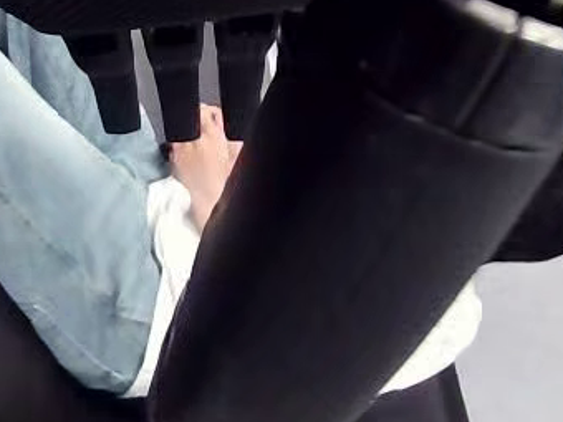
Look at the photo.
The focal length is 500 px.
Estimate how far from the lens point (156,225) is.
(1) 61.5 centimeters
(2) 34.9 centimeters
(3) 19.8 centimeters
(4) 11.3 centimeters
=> (1)
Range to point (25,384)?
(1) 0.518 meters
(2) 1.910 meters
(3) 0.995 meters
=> (1)
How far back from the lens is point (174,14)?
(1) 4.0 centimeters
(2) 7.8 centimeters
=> (2)
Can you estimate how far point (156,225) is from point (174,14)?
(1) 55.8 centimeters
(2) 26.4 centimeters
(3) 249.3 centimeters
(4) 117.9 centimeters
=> (1)
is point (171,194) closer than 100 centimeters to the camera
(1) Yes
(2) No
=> (1)
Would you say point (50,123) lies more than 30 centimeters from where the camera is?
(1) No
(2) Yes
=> (2)
